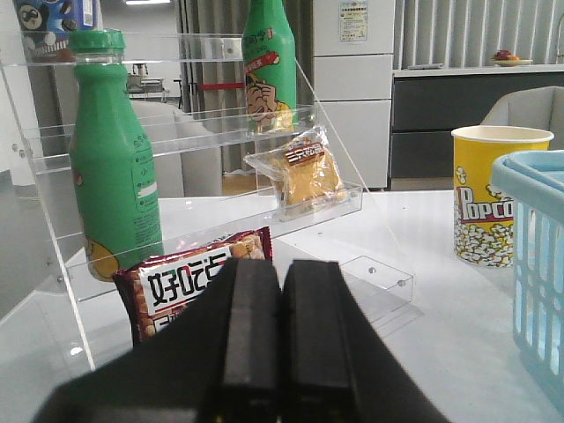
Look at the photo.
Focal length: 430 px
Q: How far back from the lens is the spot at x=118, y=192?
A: 35.4 cm
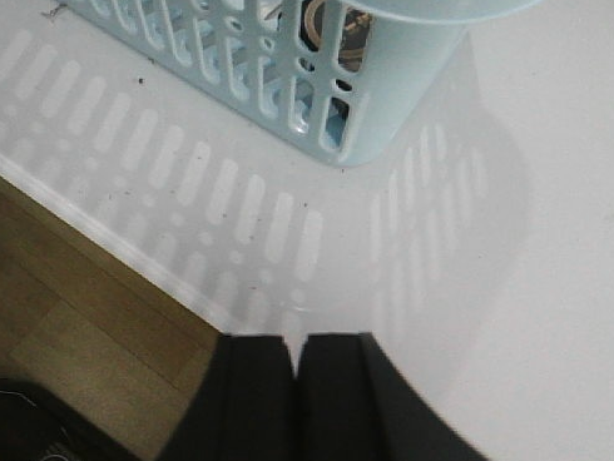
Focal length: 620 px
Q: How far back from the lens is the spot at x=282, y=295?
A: 33.2 cm
